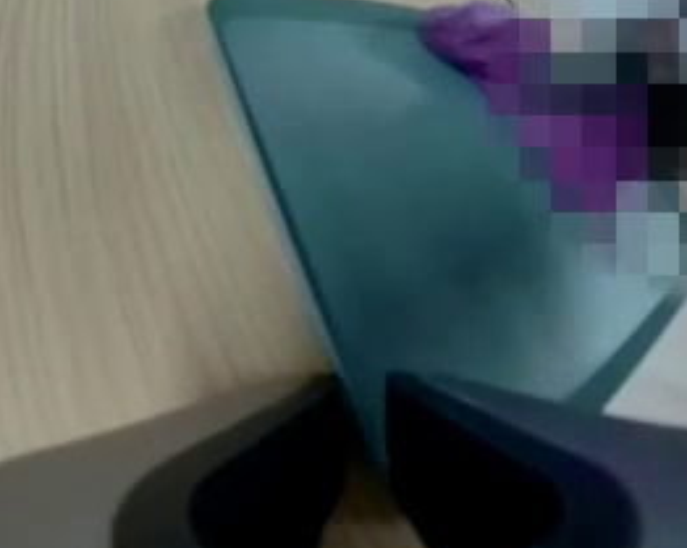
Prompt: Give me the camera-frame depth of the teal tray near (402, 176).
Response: ~16.5 cm

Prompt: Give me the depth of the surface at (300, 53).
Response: ~17.6 cm

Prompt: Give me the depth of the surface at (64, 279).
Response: ~9.7 cm

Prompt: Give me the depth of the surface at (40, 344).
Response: ~8.8 cm

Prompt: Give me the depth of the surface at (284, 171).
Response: ~14.2 cm

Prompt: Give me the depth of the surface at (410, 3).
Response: ~26.1 cm

